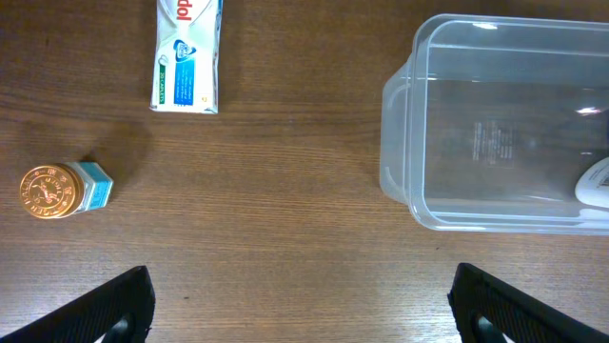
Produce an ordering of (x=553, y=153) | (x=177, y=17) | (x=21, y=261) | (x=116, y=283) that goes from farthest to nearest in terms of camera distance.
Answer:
(x=553, y=153)
(x=21, y=261)
(x=177, y=17)
(x=116, y=283)

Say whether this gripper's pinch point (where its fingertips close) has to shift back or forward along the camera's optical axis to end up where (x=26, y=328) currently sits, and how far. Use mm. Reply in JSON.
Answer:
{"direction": "back", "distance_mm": 34}

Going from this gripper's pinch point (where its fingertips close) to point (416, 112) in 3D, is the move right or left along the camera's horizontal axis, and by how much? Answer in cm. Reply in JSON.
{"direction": "right", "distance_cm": 6.9}

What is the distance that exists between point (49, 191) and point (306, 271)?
0.208 metres

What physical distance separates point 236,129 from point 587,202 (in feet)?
1.149

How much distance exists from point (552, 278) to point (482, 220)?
7.25 inches

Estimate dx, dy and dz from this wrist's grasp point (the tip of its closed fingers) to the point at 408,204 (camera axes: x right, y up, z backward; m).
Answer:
(0.065, 0.014, -0.098)

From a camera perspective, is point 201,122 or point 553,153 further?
point 553,153

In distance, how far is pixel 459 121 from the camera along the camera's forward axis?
11.52 inches

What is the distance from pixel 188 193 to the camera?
274 mm

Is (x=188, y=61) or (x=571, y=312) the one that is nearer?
(x=188, y=61)

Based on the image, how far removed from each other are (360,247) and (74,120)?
0.277 metres

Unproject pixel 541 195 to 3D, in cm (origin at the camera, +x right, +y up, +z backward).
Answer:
(23.1, -2.3, -30.0)

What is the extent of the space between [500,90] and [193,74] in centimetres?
28.2

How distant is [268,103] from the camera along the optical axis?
0.279 m

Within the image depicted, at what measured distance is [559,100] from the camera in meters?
0.300

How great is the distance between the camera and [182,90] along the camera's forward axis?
0.240m

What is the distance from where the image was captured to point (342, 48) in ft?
0.933

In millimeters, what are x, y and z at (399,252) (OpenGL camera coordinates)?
(87, -75, -290)

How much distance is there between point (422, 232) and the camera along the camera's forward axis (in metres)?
0.291

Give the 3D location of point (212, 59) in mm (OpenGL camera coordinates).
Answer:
(-75, 90, -246)

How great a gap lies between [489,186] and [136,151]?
1.077ft

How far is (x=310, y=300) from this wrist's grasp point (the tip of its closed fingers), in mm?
206

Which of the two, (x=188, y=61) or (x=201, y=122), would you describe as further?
(x=201, y=122)

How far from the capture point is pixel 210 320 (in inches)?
10.88

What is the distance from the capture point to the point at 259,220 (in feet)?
0.916

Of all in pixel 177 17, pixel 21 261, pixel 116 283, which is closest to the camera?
pixel 116 283
